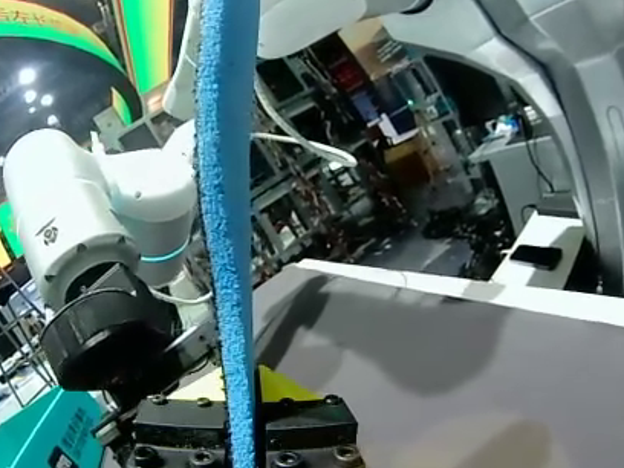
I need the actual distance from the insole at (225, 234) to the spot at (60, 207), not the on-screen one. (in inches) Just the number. 8.5
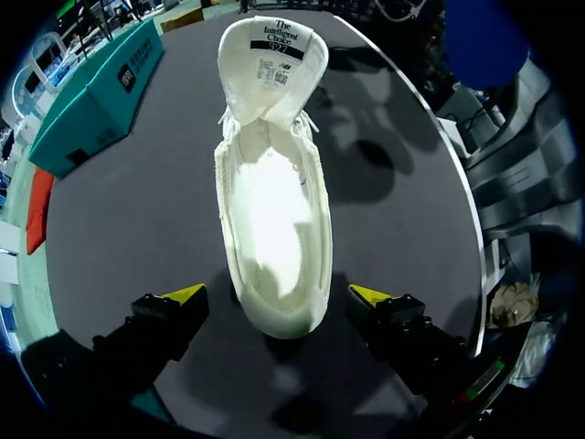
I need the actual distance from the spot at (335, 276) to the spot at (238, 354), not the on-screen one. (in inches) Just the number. 6.0
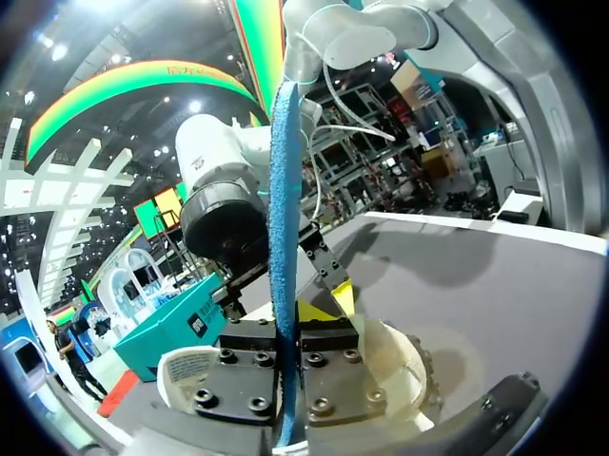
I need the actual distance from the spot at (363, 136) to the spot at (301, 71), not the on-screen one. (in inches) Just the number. 87.1
